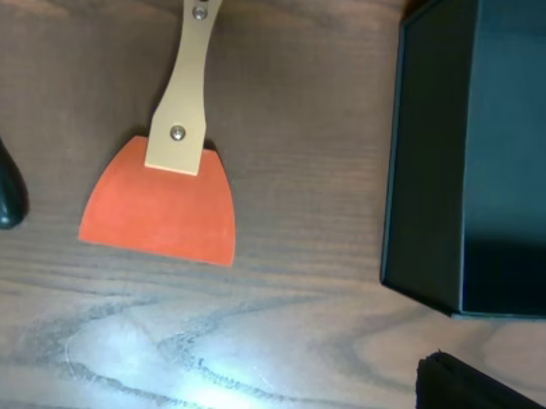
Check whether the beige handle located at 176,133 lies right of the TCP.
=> nope
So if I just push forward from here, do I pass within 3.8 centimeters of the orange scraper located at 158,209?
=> nope
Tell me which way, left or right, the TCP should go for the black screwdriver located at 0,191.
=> left
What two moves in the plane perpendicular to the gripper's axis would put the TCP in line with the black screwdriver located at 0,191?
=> left 12.4 centimeters, down 2.6 centimeters
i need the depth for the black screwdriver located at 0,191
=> 25.9 centimeters
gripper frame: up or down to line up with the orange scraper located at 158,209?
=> down
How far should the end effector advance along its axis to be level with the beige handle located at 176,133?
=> 19.5 centimeters
